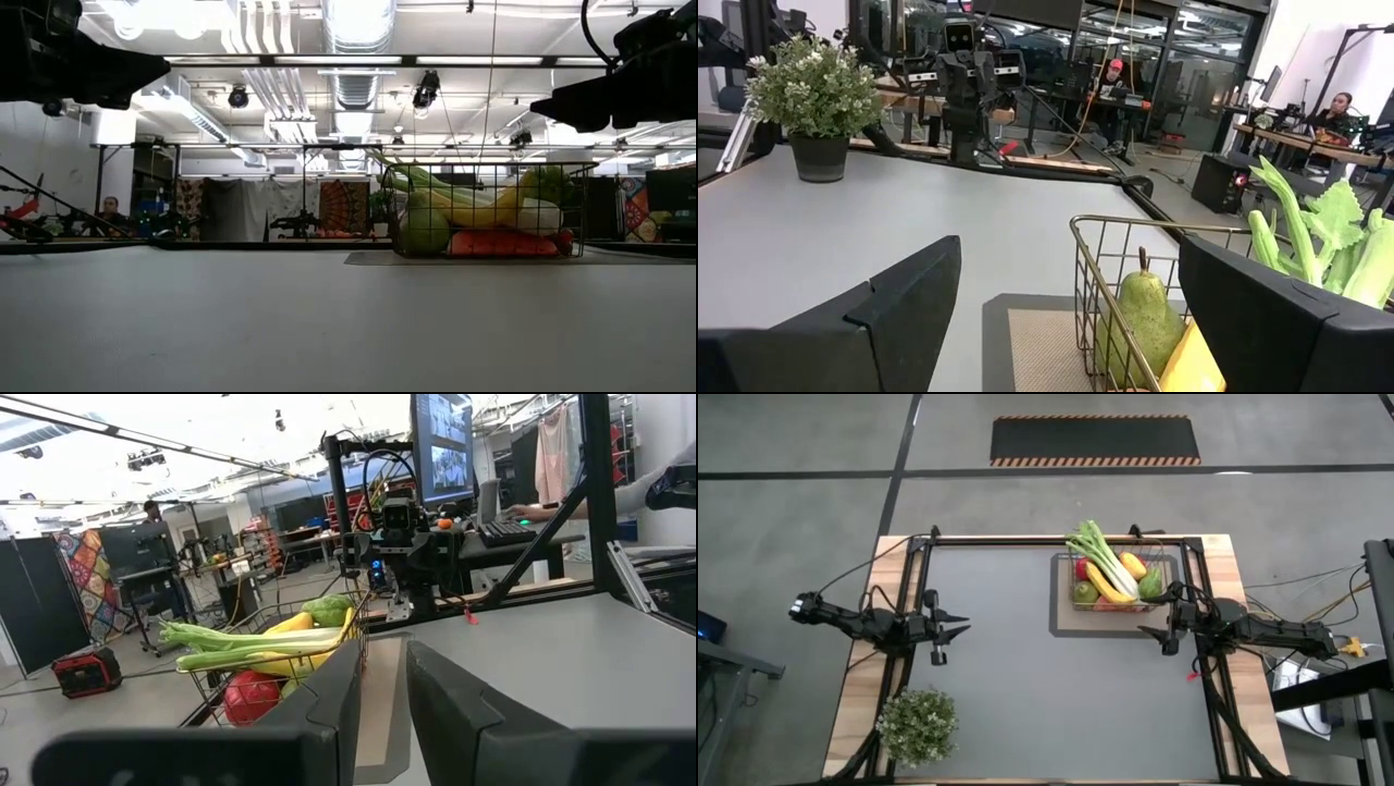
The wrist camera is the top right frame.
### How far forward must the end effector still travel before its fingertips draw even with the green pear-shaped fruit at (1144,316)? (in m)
0.127 m

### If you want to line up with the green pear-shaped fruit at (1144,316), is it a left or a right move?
right

